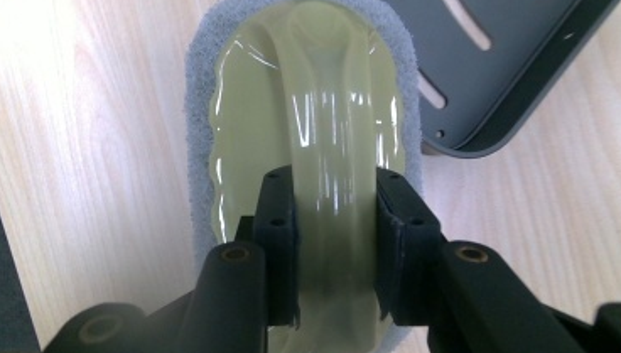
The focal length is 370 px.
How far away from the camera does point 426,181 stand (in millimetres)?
213

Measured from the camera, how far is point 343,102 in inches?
3.50

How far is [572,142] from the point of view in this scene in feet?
0.698

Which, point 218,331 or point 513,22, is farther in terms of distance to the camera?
point 513,22

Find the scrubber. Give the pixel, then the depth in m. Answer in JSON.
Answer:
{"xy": [304, 132], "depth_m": 0.088}

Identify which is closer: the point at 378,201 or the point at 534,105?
the point at 378,201

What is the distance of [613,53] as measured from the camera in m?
0.208

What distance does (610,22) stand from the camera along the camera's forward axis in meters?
0.206

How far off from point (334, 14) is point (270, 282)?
7.0 cm

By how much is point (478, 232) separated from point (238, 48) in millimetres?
177

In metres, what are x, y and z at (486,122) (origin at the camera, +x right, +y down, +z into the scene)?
(0.098, -0.030, 0.206)

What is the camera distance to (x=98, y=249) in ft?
0.701

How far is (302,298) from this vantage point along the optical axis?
9.0cm

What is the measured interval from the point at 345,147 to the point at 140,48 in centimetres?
16.7

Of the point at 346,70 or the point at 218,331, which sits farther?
the point at 346,70

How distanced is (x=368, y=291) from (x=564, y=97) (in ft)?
0.625

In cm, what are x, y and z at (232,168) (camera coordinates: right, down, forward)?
(-2.5, -0.3, 11.6)

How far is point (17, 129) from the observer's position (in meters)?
0.204
